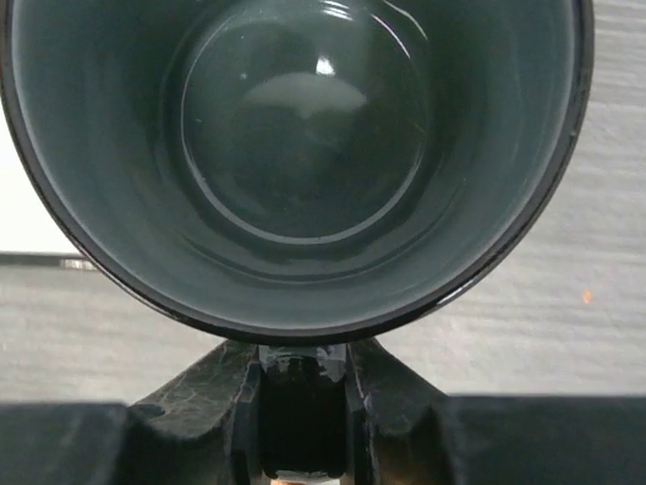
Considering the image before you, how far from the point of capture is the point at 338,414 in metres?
0.107

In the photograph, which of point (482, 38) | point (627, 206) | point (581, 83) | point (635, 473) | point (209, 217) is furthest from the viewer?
point (627, 206)

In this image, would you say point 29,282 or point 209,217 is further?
point 29,282

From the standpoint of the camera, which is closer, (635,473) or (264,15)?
(635,473)

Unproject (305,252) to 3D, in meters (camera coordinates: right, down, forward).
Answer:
(-0.005, 0.003, 0.149)

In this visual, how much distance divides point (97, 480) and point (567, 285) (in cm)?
26.1

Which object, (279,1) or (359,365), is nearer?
(359,365)

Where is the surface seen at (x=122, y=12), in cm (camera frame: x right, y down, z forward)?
(-4.2, -4.8, 11.0)

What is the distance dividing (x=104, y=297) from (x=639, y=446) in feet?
0.860

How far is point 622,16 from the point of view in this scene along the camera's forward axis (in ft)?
0.811

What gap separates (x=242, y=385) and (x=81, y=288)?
19.9 centimetres

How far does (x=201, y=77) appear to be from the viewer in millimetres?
142

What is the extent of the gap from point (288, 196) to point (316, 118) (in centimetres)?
2.4

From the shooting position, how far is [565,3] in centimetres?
8.8

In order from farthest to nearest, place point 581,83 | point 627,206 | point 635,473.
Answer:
1. point 627,206
2. point 581,83
3. point 635,473

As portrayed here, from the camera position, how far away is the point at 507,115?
0.364ft

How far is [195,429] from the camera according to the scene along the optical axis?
0.064m

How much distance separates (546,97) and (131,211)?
85mm

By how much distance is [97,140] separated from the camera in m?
0.108

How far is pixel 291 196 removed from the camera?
0.157m

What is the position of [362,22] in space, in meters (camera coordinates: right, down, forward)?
(0.011, -0.062, 0.150)

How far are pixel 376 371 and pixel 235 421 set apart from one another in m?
0.026

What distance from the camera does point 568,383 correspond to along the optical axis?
267mm
